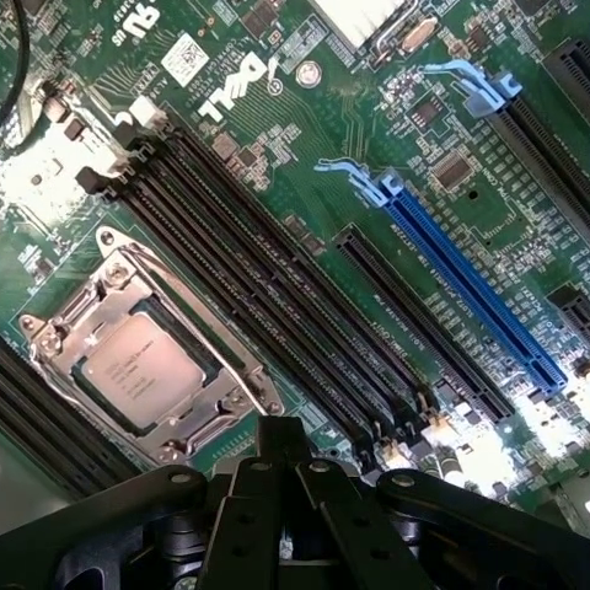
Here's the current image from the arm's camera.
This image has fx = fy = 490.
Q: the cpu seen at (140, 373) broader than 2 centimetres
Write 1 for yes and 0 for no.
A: 1
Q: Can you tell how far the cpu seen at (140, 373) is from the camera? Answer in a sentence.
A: The estimated depth of the cpu seen at (140, 373) from the camera is 19.9 centimetres.
